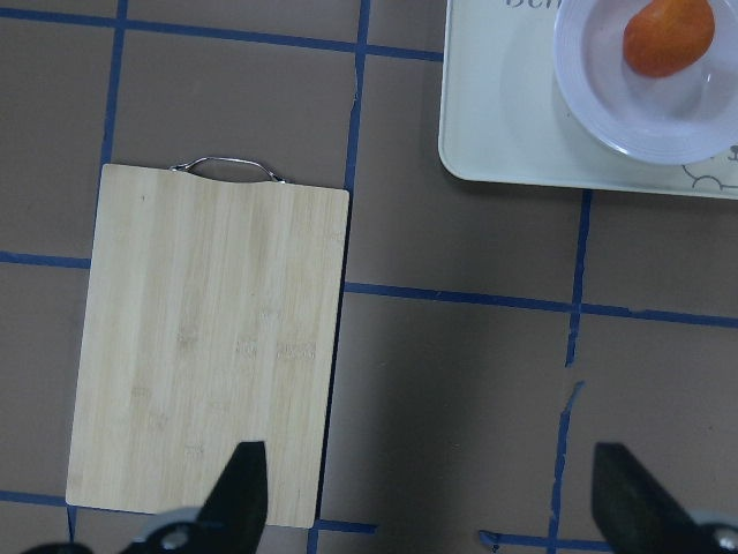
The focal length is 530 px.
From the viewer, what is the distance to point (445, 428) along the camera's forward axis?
1.750 feet

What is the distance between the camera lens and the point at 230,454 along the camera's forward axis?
1.706 feet

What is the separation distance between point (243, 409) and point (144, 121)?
29.9 centimetres

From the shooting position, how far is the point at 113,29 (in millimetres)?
529

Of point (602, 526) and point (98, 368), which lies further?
point (98, 368)

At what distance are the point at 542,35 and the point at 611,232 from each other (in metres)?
0.210

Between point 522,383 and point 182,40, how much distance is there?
0.480 metres

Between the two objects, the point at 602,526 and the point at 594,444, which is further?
the point at 594,444

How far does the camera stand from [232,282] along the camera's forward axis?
52.2 cm

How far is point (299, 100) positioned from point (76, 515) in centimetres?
46.5

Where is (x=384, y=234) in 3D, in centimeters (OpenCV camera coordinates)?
(1.3, -4.4, 53.4)

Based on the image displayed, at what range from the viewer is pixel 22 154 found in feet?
1.724

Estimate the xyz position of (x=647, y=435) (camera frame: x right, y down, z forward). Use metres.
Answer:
(0.276, 0.157, 0.536)

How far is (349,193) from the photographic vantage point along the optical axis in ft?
1.748

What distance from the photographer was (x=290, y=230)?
525 mm

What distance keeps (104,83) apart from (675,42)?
0.540 m

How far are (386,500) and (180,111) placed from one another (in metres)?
0.437

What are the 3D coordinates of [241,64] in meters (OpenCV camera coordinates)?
(-0.130, -0.214, 0.532)

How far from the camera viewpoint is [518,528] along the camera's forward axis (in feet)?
1.753

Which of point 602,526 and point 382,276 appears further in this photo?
point 382,276

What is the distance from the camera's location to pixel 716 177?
54.1cm
